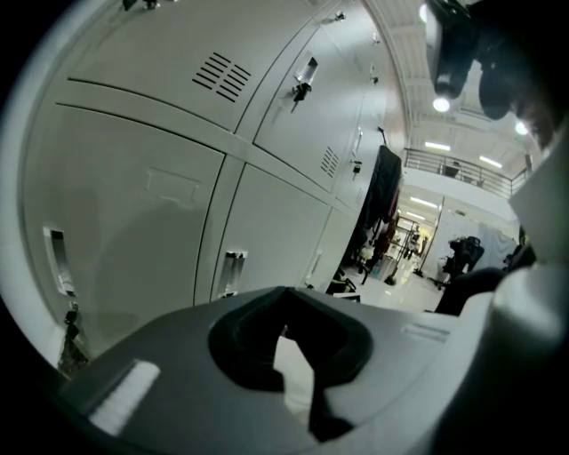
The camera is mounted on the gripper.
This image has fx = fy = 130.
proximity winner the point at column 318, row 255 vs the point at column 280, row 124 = The point at column 280, row 124
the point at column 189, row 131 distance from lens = 12 centimeters
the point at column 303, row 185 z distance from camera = 29 centimeters
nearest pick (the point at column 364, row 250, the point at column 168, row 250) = The point at column 168, row 250
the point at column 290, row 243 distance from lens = 32 centimeters
